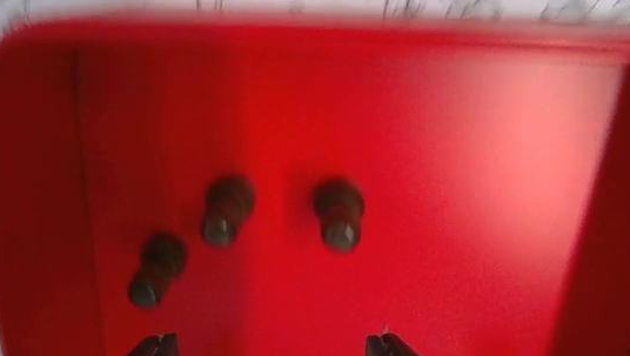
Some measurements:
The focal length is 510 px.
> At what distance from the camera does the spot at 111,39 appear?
9.2 cm
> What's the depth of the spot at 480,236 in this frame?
16.6 cm
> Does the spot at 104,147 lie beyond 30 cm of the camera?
No
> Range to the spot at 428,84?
14.9 cm
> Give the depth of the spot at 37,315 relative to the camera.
13.2 cm
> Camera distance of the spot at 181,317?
18.0 cm
